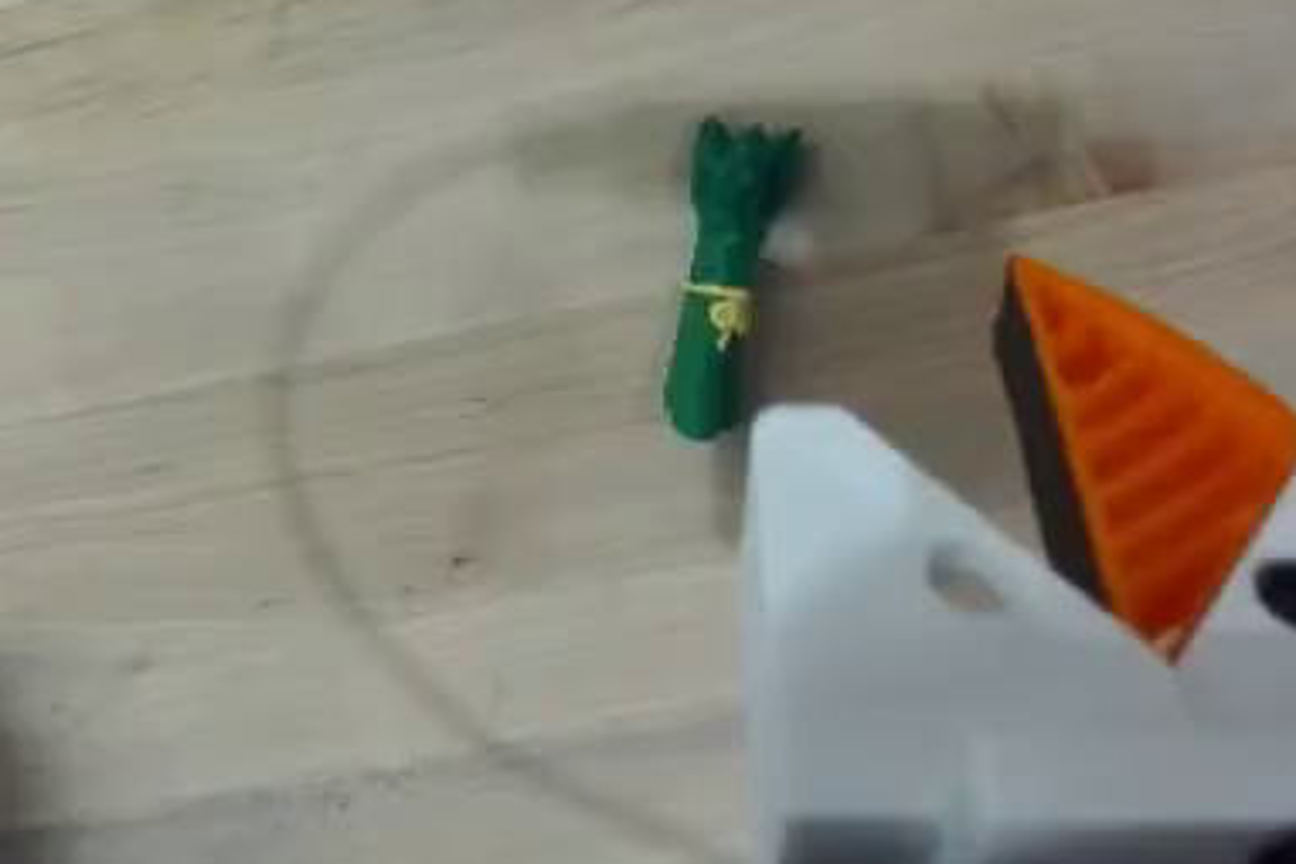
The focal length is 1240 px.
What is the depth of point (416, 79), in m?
0.426
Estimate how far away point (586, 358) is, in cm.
41.6
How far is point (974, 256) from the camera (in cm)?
41.1
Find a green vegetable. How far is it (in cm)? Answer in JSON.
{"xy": [722, 273], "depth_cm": 39.8}
